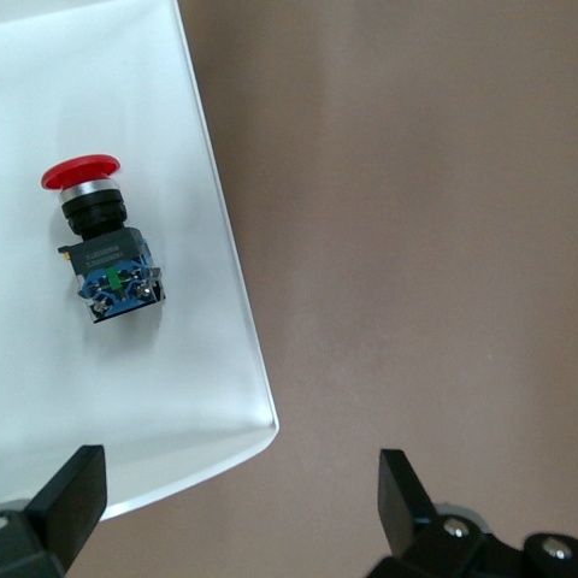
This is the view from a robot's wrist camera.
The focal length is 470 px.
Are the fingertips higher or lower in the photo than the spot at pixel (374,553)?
The fingertips are higher in the photo.
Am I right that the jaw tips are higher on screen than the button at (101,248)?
No.
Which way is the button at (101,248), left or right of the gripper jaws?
For the button at (101,248), it's left.
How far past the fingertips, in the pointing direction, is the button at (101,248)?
7.5 centimeters more.
